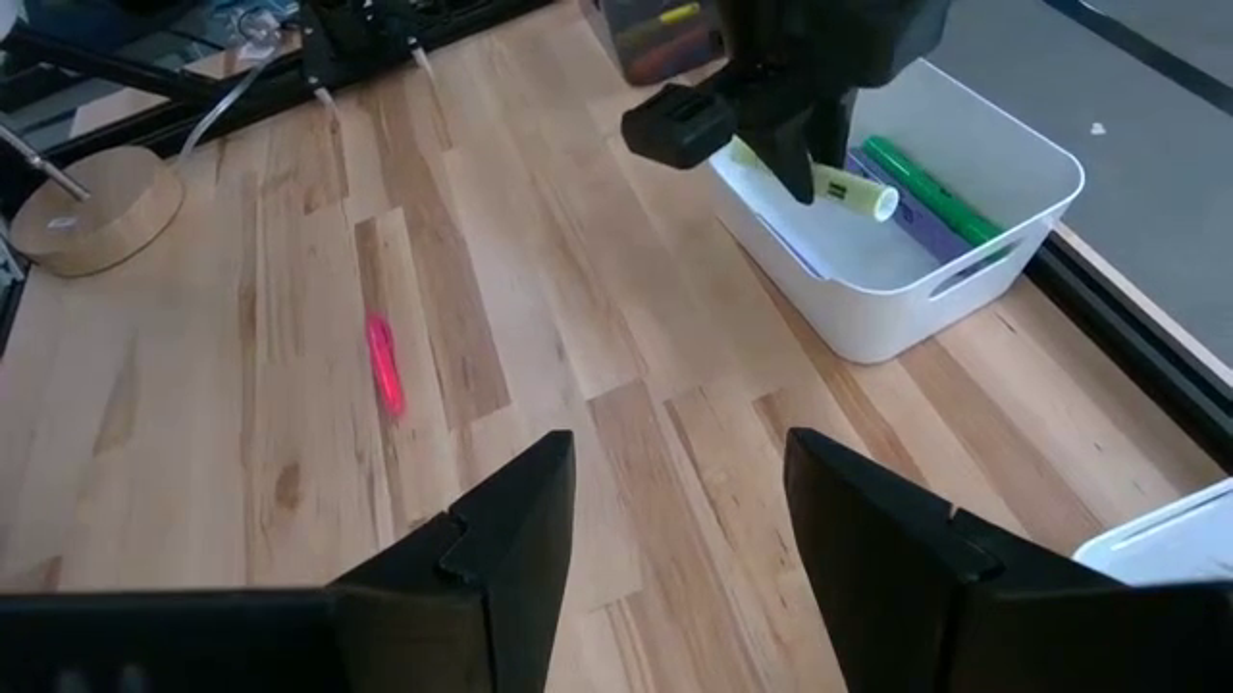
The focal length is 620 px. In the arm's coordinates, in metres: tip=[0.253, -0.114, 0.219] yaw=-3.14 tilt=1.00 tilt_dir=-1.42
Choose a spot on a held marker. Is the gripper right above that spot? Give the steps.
Held marker: at (858, 193)
Spot straight below the gripper: (757, 665)
Offset right in the image ~ 0.081 m
Offset up in the image ~ 0.213 m
Image right, in the arm's axes = (cos(yaw), sin(yaw)) = (cos(-3.14), sin(-3.14)) = (-1.000, -0.002)
Image up, in the arm's axes = (-sin(yaw), cos(yaw)) = (0.002, -1.000)
Move = offset right * image right + offset up * image up = 0.081 * (-1.000, -0.002) + 0.213 * (0.002, -1.000) = (-0.081, -0.213) m
New position = tip + move = (0.253, -0.114) + (-0.081, -0.213) = (0.172, -0.327) m
Length of the move = sqrt((-0.081)**2 + (-0.213)**2) = 0.228 m
Lined up (within 0.02 m)? 0.228 >= 0.02, so no
